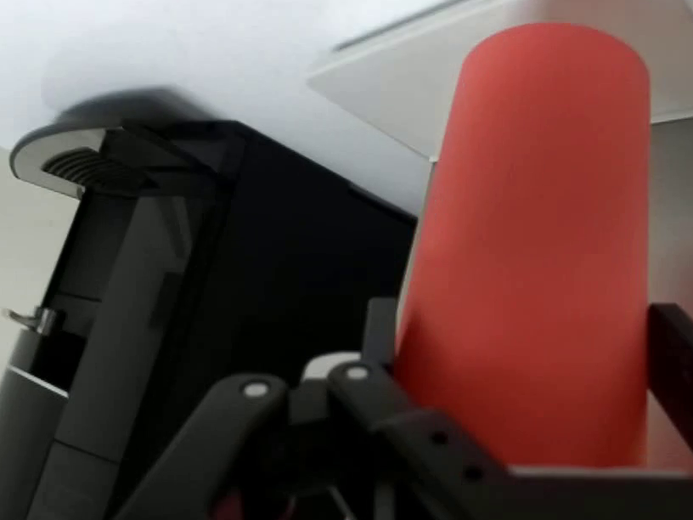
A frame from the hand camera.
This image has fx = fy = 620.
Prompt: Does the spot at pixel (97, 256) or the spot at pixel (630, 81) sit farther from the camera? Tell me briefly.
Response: The farther one is the spot at pixel (97, 256).

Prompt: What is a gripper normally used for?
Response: Grasping and holding things

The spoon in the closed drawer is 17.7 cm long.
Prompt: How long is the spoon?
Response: 17.7 cm

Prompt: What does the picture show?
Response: A smooth red, cup-like object is between dark gripper fingers, with a glossy black appliance to the left and pale surfaces behind.

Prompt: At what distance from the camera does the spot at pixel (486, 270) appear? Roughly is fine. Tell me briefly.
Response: Approximately 15 cm.

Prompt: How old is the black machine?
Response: Can't tell from the photo

